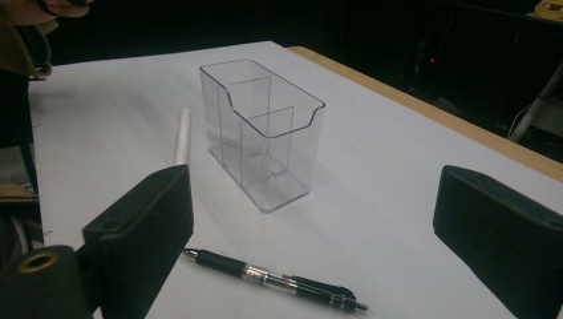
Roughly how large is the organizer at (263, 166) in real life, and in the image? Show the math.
Physical span ≈ 14.9 cm
Edges: (259, 66), (276, 207)
Span in the image = √((276 - 259)² + (207 - 66)²) = 142 px
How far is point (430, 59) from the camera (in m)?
1.981
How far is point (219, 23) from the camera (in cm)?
103.7
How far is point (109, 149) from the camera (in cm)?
33.2
